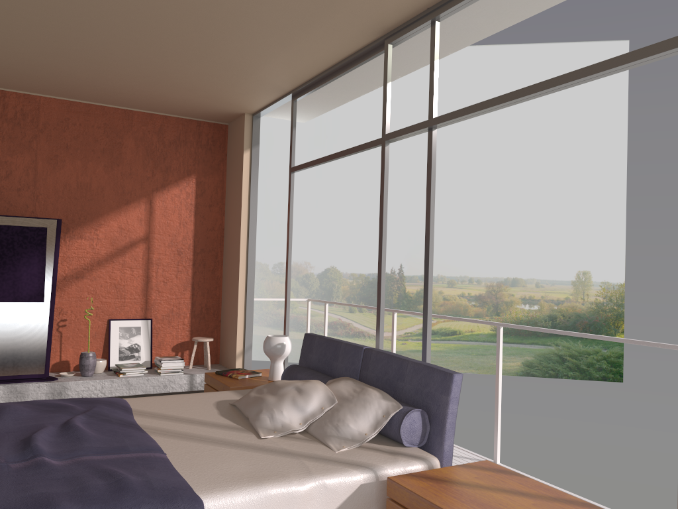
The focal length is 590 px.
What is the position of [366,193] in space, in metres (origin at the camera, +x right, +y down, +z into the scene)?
(1.10, -2.42, 23.44)

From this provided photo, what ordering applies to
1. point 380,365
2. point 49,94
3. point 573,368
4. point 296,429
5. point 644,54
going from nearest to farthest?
point 644,54 → point 296,429 → point 380,365 → point 49,94 → point 573,368

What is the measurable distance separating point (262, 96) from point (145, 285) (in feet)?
8.17

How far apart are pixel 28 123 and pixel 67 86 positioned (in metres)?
0.65

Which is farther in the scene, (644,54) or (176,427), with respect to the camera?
(176,427)

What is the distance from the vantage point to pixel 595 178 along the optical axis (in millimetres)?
21939

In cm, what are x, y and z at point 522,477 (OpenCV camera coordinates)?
(78, 95, 251)

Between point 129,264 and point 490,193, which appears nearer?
point 129,264

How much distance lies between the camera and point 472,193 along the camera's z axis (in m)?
22.7

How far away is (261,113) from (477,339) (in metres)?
17.8

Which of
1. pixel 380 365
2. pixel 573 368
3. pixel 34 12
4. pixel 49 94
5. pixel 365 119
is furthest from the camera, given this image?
pixel 365 119

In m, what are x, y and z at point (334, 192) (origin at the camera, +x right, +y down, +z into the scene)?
(-0.20, -2.50, 23.68)

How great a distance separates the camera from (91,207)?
6337 mm

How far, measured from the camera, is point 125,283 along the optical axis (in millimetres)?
6498

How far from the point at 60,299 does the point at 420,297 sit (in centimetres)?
1788

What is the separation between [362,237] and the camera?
76.9 ft

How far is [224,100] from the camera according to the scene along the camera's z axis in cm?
611

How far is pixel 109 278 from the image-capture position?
6.42 m

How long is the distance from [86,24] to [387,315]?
19655 mm

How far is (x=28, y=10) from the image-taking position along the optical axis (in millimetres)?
4070

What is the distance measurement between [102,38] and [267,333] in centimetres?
2009

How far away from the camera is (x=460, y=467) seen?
2617 mm

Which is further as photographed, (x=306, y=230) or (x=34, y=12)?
(x=306, y=230)
